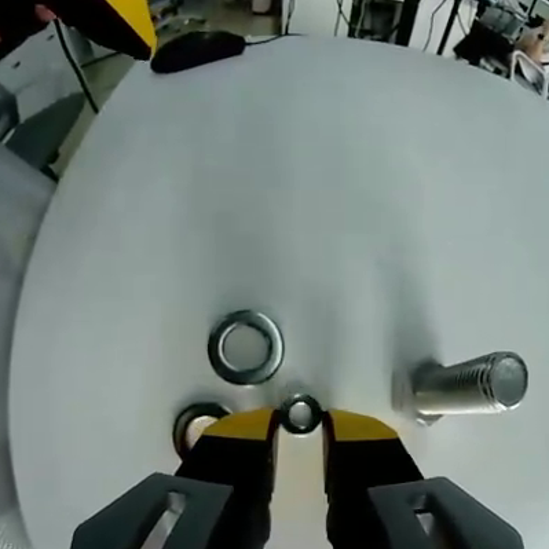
Which way, closer to the camera or farther from it, must the small washer at (x=253, y=319) be carried to arrive at the dark mouse at (x=201, y=47)?
Farther
Does the small washer at (x=253, y=319) have a width larger than 3 inches? Return a boolean.
False
Looking at the frame, which way is the dark mouse at (x=201, y=47) from the small washer at (x=253, y=319), up or down?
Up
